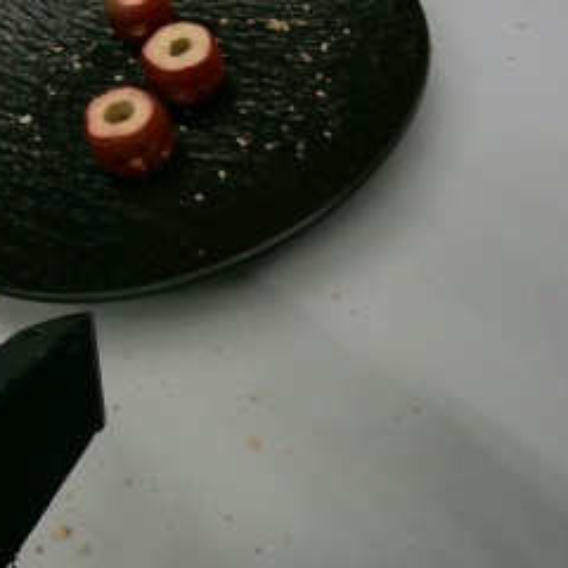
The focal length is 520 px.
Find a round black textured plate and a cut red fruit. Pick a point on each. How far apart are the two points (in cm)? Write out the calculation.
Round black textured plate: pixel (39, 230), depth ~ 17.0 cm
Cut red fruit: pixel (183, 55), depth ~ 18.5 cm
Gap in the image plane ~ 7.9 cm
Depth gap = 18.5 - 17.0 = 1.5 cm
Straight-line distance = sqrt(gap in the image plane**2 + depth gap**2) = sqrt(7.9**2 + 1.5**2) = 8.0 cm
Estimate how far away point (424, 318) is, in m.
0.15
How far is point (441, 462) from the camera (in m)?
0.13
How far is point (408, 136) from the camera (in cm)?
19.0
